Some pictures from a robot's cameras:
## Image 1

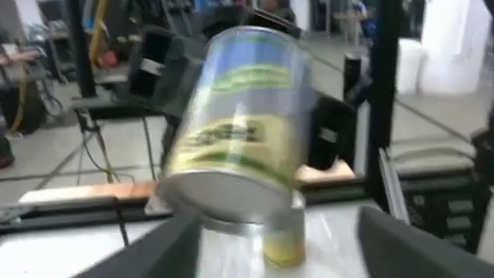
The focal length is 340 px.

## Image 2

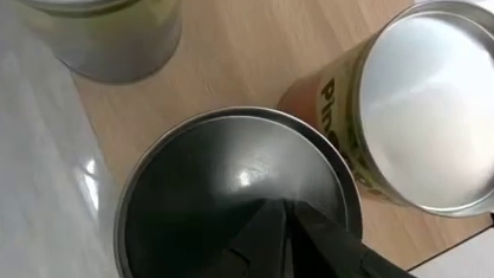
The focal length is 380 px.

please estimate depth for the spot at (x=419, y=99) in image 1 4.15 m
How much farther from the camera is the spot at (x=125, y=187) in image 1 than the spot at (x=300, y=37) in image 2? 0.54 m
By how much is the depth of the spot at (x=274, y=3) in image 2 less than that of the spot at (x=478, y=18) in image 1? 3.32 m
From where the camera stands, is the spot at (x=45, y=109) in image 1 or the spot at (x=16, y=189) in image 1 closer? the spot at (x=16, y=189) in image 1
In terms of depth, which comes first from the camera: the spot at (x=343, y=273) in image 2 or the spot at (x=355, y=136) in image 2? the spot at (x=343, y=273) in image 2
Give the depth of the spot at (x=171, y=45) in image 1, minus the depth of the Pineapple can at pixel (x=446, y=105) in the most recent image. 0.15 m
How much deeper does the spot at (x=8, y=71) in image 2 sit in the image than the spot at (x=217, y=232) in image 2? 0.12 m
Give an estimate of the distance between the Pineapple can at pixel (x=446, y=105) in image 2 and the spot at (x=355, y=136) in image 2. 0.03 m
